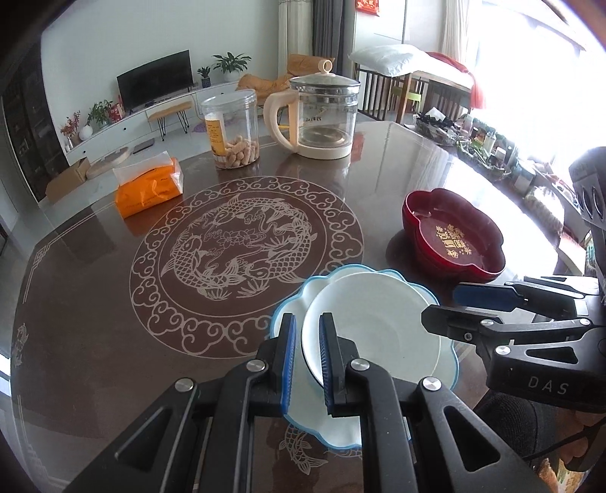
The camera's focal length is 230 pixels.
The real-world distance between point (294, 246) and point (196, 432) is approximately 28.1 cm.
A string stretched from point (198, 109) to point (358, 179) would measure 256.6 cm.
Point (280, 370) appears at a camera distance of 7.8 cm.
Measured point to point, point (199, 88) and point (247, 182) are 259.1 cm apart.
From the viewpoint of this photo, point (198, 109) is 201.0 cm away.
Comparing how far point (199, 88) and point (358, 179) are from the camera, the farther is point (199, 88).
Point (294, 246) lies at roughly 32.4 cm from the camera.
The depth of point (247, 182) is 42.3 cm.
